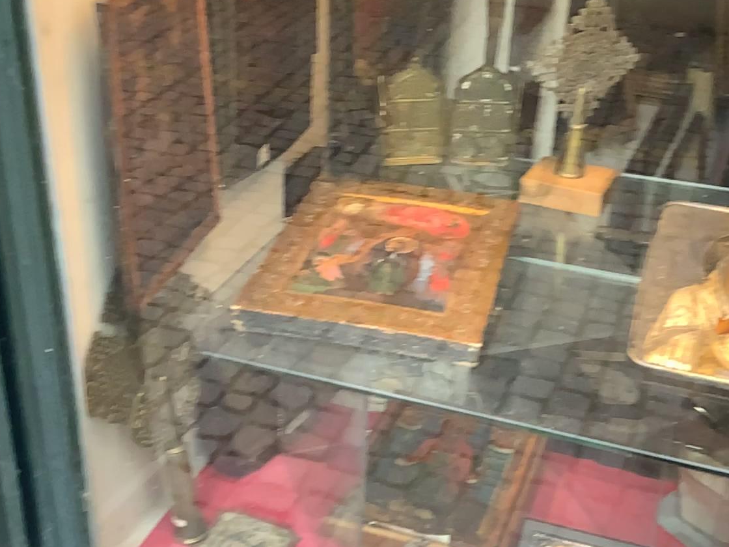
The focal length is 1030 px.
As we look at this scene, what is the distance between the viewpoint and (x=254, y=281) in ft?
3.74

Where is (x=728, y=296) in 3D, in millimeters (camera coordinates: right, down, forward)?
(345, 22, 971)

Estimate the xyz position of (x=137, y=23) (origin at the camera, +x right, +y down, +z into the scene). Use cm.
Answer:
(-26, -28, 116)

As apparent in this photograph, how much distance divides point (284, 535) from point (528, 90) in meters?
0.81

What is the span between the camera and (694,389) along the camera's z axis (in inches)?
41.0

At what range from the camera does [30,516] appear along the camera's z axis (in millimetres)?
1221

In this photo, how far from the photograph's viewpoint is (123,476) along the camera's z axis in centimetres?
143

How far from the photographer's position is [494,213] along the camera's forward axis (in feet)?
3.10

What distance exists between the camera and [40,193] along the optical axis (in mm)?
1088

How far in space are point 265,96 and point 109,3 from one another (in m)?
0.32

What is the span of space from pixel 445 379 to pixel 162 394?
0.50m

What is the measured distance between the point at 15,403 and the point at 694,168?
0.76 meters

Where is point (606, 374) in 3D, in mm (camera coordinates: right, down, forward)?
(247, 103, 1050)

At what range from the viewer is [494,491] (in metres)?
1.05

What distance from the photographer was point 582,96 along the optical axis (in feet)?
2.76

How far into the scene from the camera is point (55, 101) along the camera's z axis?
1.09 m

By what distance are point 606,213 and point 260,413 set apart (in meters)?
0.69
